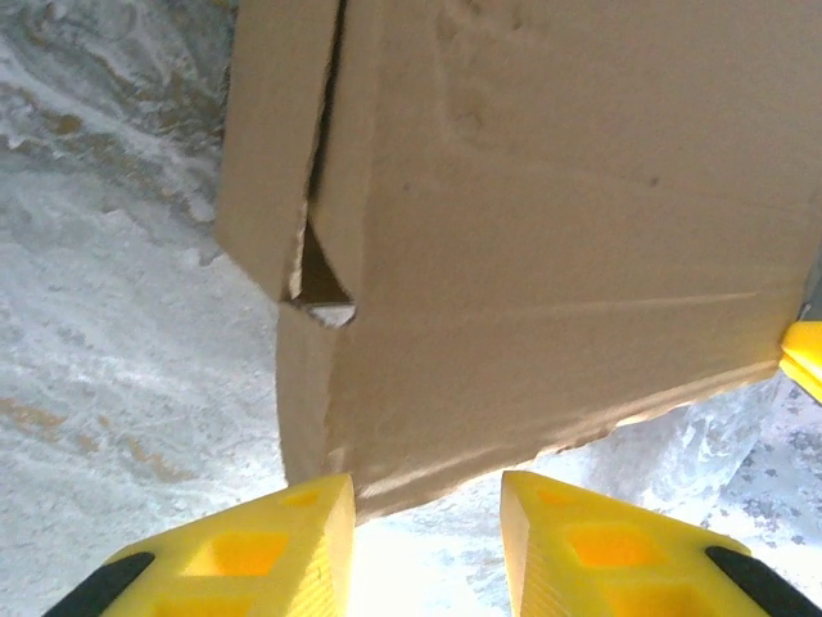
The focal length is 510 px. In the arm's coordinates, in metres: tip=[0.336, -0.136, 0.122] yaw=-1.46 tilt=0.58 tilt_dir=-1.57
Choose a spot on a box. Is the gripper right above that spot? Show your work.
Box: at (527, 221)
Where the gripper would land: (367, 429)
Error right in the picture ≈ 0.052 m
Error up in the picture ≈ 0.034 m
Picture right, in the arm's axes = (cos(yaw), sin(yaw)) = (cos(-1.46), sin(-1.46)) = (0.111, -0.994)
Picture up, in the arm's axes = (-sin(yaw), cos(yaw)) = (0.994, 0.111)
Move = error right * picture right + error up * picture up = 0.052 * (0.111, -0.994) + 0.034 * (0.994, 0.111) = (0.040, -0.048) m
Goal = tip + move = (0.336, -0.136) + (0.040, -0.048) = (0.376, -0.184) m
Length of the move = sqrt(0.040^2 + (-0.048)^2) = 0.062 m
Lined up (within 0.02 m)? 0.062 >= 0.02, so no
